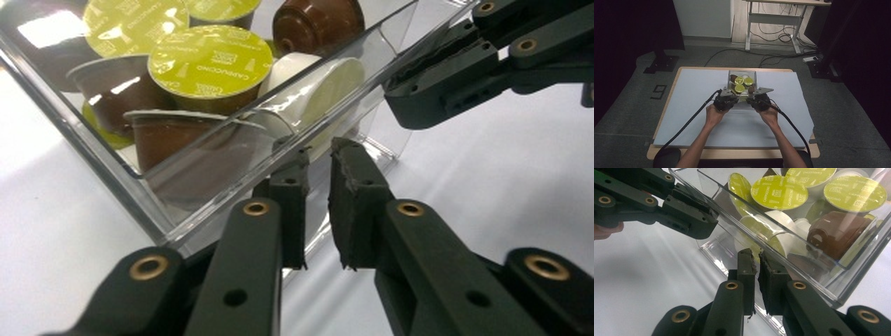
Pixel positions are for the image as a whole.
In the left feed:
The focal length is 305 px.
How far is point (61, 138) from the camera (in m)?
0.217
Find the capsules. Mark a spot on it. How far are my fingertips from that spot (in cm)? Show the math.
Where the fingertips would meet: at (323, 188), depth ≈ 11.4 cm
Capsules: at (211, 61), depth ≈ 12.4 cm
Ahead = object depth - fingertip depth = 12.4 - 11.4 = 1.0 cm
Right of the fingertips ≈ -4.5 cm
Down from the fingertips ≈ -5.1 cm
Total distance = √(ahead² + right² + down²) = √(1.0² + (-4.5)² + (-5.1)²) = 6.9 cm
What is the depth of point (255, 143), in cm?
9.4
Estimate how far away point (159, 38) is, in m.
0.145
